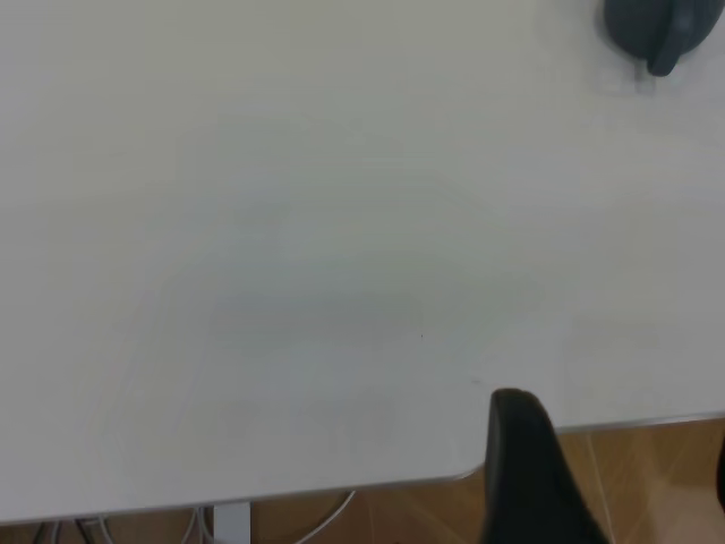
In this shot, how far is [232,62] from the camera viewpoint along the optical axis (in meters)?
0.583

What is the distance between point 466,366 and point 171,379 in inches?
7.86

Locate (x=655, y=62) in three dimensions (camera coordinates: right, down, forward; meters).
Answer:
(0.224, -0.171, 0.550)

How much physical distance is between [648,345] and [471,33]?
300 mm

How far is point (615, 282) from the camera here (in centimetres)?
50.2

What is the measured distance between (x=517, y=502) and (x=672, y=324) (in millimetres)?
435

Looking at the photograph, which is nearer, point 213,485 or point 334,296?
point 213,485

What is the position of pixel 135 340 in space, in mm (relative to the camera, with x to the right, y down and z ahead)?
(-162, 42, 481)

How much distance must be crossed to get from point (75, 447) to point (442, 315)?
0.257 metres

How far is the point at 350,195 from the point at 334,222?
0.087ft

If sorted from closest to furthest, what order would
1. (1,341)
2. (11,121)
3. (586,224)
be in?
(1,341)
(586,224)
(11,121)

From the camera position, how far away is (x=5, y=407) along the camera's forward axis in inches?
18.16

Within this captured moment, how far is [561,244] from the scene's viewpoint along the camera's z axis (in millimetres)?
514

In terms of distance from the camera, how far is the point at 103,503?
1.433 ft

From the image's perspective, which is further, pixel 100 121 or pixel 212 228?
pixel 100 121

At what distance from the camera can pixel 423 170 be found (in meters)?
0.541

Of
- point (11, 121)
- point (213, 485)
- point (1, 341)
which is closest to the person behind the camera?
point (213, 485)

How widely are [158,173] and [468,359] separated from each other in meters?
0.275

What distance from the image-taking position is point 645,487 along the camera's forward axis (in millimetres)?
1360

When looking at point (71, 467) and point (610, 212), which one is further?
point (610, 212)

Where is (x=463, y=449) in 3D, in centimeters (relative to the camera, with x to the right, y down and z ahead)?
(6.1, 11.0, 45.2)

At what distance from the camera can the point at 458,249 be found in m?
0.512

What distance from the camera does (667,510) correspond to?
1.342 metres
